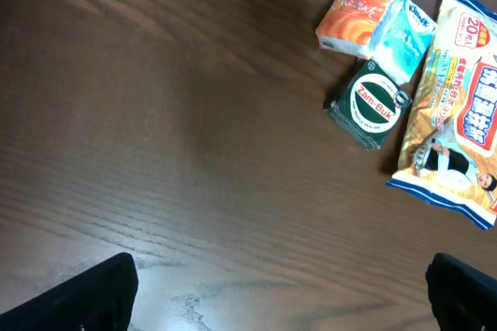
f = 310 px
(1) Relative to the hand, does the packet at (469,107) fall on the left or right?
Solution: right
(2) Quick one: depth of the packet at (469,107) in mm? Number only.
Solution: 300
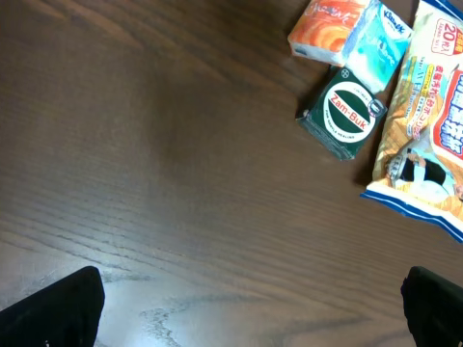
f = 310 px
(3) Relative to the hand, does the packet at (446,119) fall on the left or right?
Solution: right
(4) Quick one: depth of the packet at (446,119) in mm? Number only.
Solution: 300
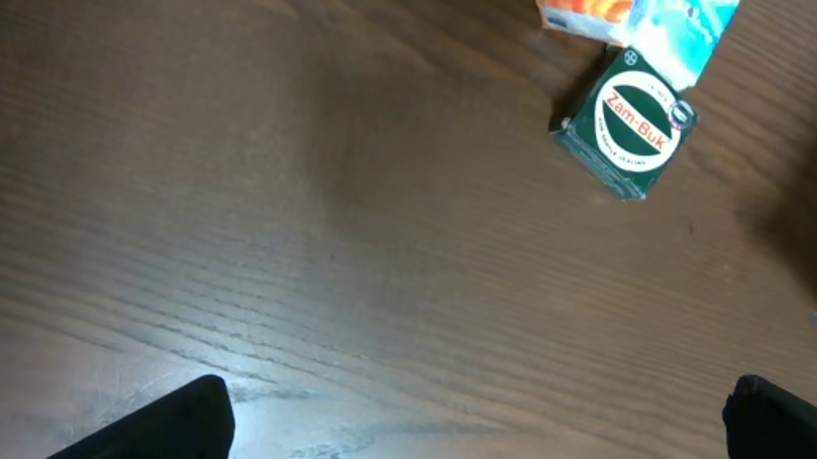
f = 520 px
(5) Relative to the hand, does the dark green box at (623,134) fall on the left or right?
Solution: right
(6) Quick one: depth of the dark green box in mm? Number only.
Solution: 285
